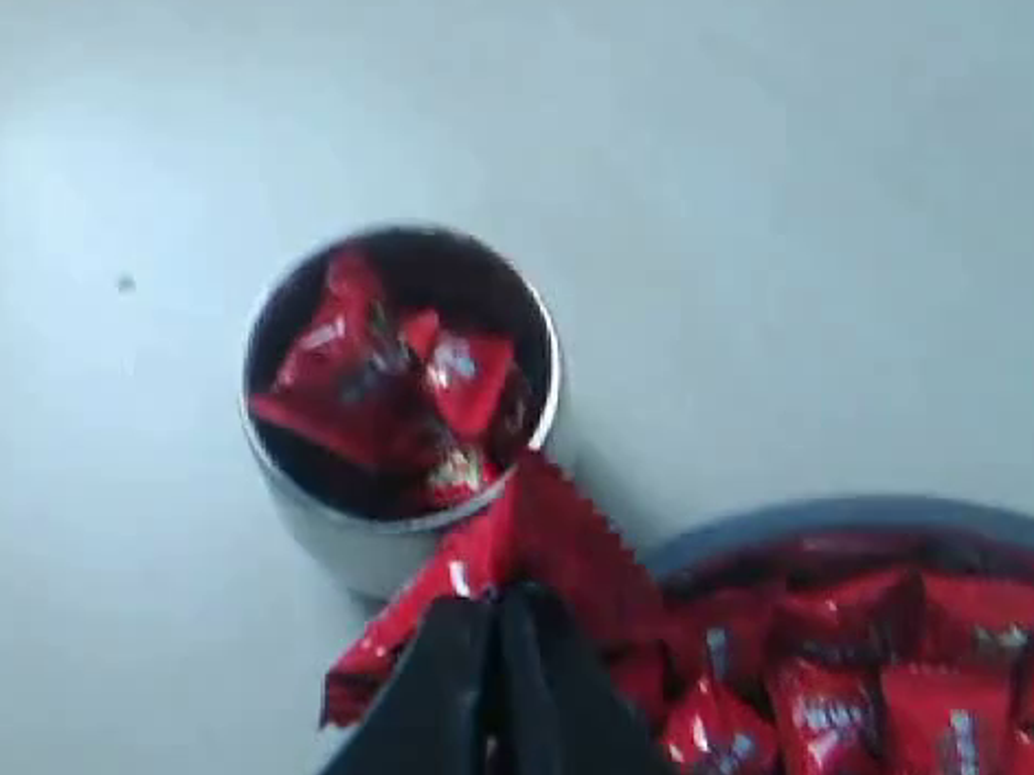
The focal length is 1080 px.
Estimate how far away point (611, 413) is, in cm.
29.4
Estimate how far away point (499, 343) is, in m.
0.238
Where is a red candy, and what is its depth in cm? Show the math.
Position in the image: (824, 708)
Edge pixels: (778, 733), (874, 717)
Size in pixels = √((874 − 778)² + (733 − 717)²) = 97 px
Actual size ≈ 2.3 cm
Depth = focal length × actual size ÷ size in pixels = 1080 × 2.3 ÷ 97 = 25.6 cm
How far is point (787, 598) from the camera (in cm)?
24.8
